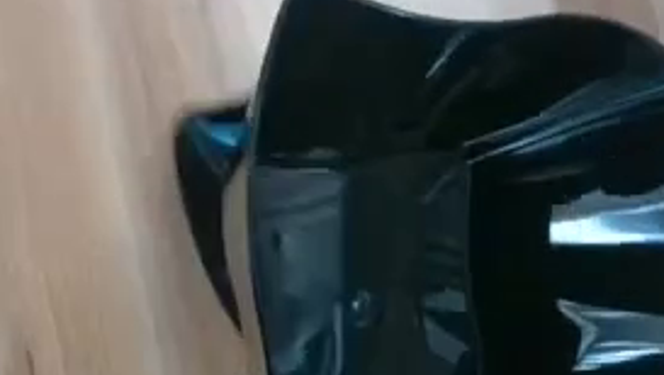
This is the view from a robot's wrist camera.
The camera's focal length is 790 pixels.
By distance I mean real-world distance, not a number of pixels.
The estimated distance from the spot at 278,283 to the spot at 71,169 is 0.109 m.
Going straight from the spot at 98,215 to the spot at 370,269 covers 0.102 m.
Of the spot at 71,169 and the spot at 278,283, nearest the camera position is the spot at 278,283.
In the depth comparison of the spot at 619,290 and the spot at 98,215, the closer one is the spot at 619,290.
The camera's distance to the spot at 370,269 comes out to 0.129 m.
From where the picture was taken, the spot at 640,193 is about 0.147 m away.
